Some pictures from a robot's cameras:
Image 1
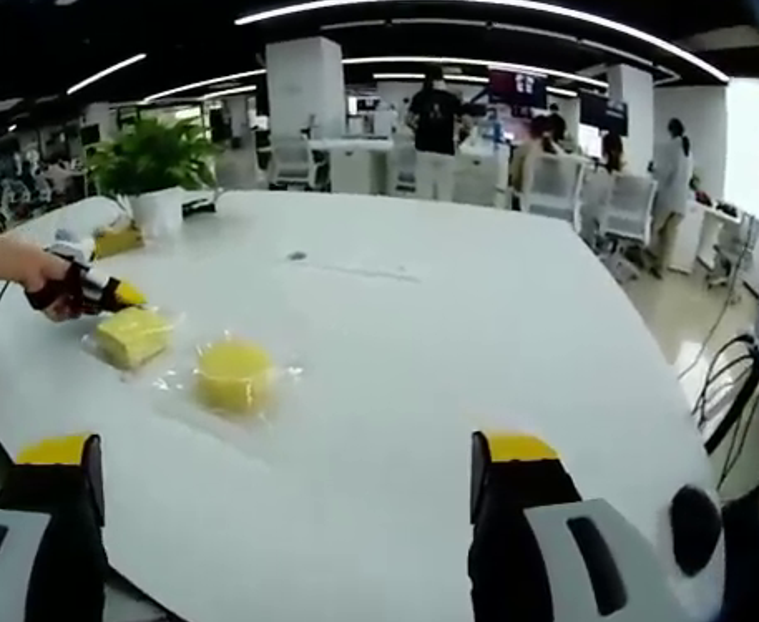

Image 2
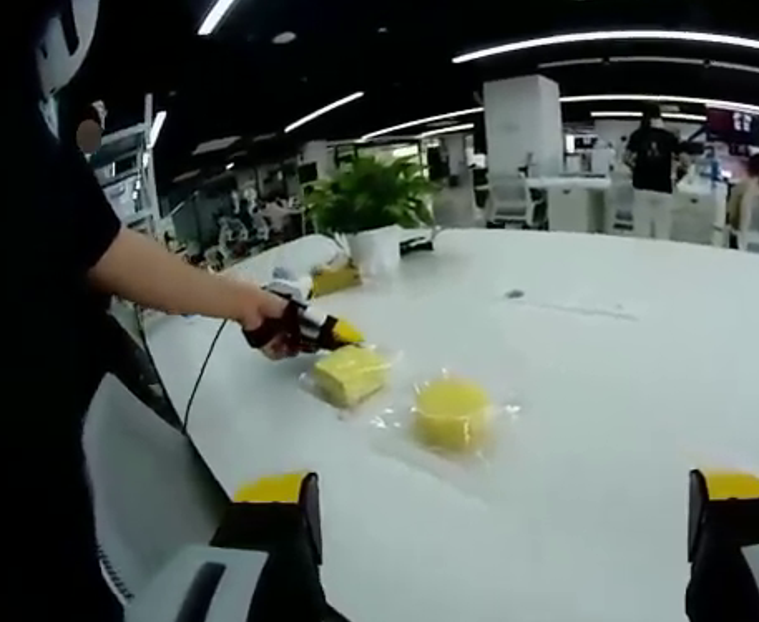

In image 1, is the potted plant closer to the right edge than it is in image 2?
No.
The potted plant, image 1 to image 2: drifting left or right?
Right.
